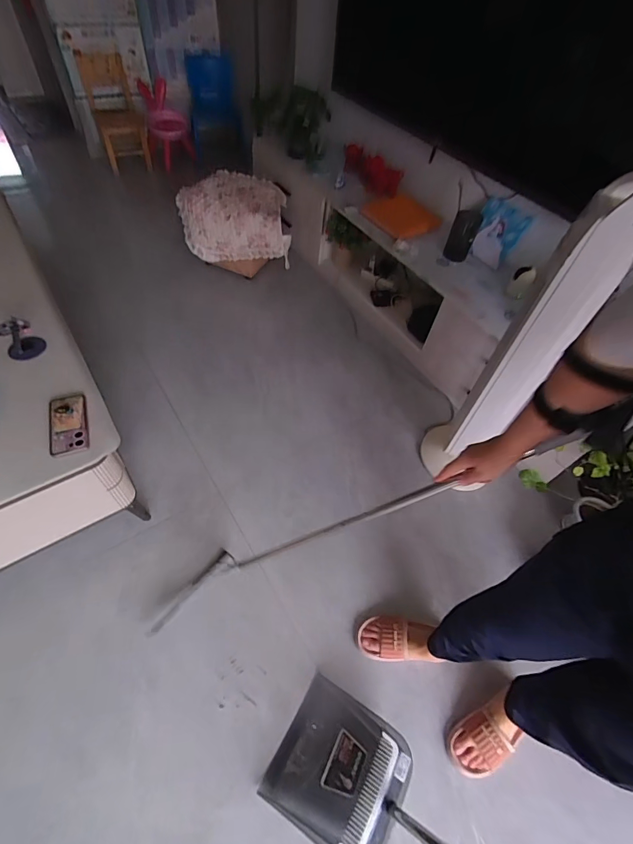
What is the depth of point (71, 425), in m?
0.89
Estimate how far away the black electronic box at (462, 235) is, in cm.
147.7
